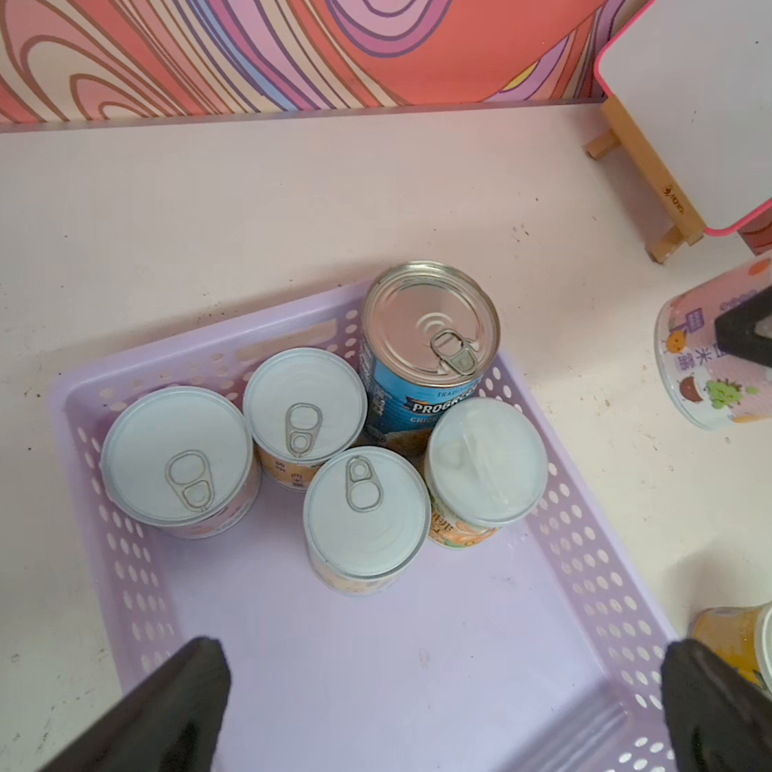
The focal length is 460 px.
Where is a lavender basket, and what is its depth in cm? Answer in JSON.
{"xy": [461, 696], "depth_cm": 29.6}
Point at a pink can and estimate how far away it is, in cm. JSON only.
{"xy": [726, 390], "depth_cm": 23.5}
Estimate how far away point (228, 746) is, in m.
0.259
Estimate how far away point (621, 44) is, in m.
0.558
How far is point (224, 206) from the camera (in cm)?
41.4
